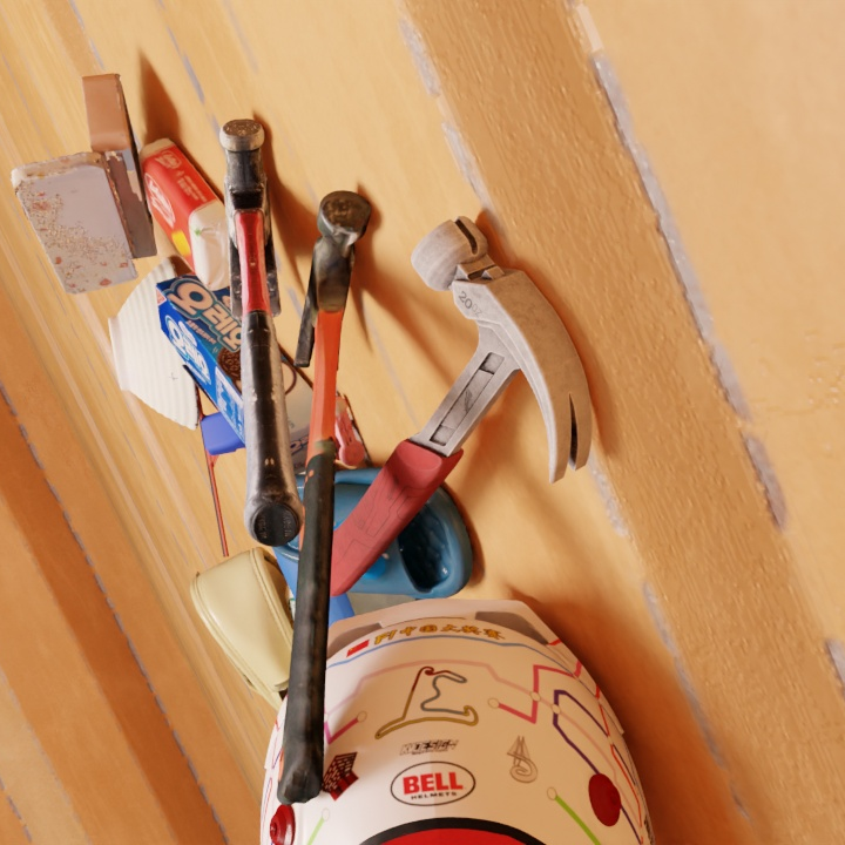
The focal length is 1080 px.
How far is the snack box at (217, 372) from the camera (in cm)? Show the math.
Opposite edges: (158, 283), (300, 466)
True size across the line of sight ~ 19.8 cm
Size in the image = sqrt((300 - 158)**2 + (466 - 283)**2) = 232 px
Depth = focal length * true size / size in the image = 1080 * 19.8 / 232 = 92.2 cm
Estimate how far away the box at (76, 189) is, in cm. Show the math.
Opposite edges: (84, 76), (131, 280)
True size across the line of sight ~ 18.4 cm
Size in the image = sqrt((131 - 84)**2 + (280 - 76)**2) = 209 px
Depth = focal length * true size / size in the image = 1080 * 18.4 / 209 = 95.1 cm
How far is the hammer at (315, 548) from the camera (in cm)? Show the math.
Opposite edges: (338, 192), (288, 804)
True size across the line of sight ~ 34.7 cm
Size in the image = sqrt((338 - 288)**2 + (804 - 192)**2) = 614 px
Depth = focal length * true size / size in the image = 1080 * 34.7 / 614 = 61.0 cm
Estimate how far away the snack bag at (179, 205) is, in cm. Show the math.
Opposite edges: (140, 152), (230, 277)
True size across the line of sight ~ 12.8 cm
Size in the image = sqrt((230 - 140)**2 + (277 - 152)**2) = 154 px
Depth = focal length * true size / size in the image = 1080 * 12.8 / 154 = 89.8 cm
